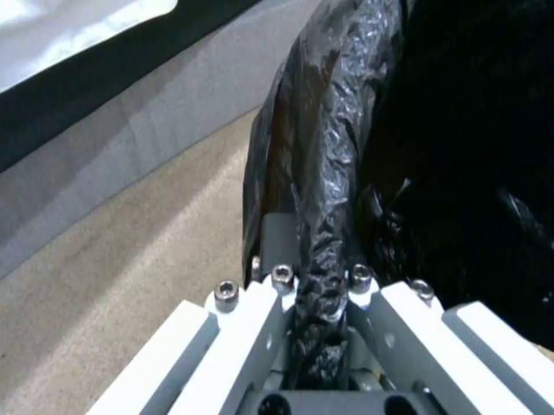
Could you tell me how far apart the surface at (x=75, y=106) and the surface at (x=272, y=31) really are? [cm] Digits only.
40.0

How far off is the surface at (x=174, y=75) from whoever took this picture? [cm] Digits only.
48.7

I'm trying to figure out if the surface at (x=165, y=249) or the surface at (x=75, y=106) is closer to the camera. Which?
surface at (x=75, y=106)

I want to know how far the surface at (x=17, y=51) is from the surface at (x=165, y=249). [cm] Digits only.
29.7

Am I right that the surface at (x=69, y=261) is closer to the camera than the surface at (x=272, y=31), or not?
yes

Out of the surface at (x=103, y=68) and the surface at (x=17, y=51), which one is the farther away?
surface at (x=103, y=68)

